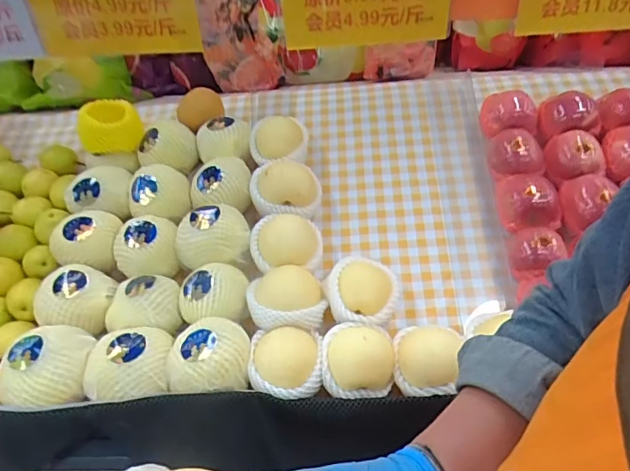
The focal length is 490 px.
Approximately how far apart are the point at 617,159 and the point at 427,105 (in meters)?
0.33

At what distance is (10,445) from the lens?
670mm

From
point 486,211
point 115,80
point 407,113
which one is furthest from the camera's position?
point 115,80

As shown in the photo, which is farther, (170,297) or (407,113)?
(407,113)

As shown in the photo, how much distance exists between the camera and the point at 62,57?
1.10 m

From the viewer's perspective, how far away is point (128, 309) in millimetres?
695

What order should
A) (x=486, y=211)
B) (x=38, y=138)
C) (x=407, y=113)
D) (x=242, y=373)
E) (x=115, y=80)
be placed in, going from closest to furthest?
(x=242, y=373)
(x=486, y=211)
(x=407, y=113)
(x=38, y=138)
(x=115, y=80)

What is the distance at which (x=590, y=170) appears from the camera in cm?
76.3

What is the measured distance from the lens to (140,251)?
0.74 m

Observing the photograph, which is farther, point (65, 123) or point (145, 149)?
point (65, 123)

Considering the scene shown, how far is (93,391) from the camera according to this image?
2.057ft

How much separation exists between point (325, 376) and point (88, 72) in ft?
3.15

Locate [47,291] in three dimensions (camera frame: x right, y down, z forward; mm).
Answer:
(-386, 80, 709)

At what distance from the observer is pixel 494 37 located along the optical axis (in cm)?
128.2

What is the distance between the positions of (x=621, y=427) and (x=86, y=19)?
1.09 m

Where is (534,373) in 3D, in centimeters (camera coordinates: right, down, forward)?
(14.2, 9.0, 31.8)

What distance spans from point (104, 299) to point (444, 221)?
0.54m

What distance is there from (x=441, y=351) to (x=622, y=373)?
1.506ft

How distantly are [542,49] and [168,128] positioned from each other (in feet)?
3.44

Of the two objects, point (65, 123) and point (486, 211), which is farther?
point (65, 123)

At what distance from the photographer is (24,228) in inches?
32.63

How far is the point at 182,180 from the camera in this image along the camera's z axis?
33.16 inches

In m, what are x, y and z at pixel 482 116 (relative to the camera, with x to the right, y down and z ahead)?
(0.284, -0.202, 0.833)
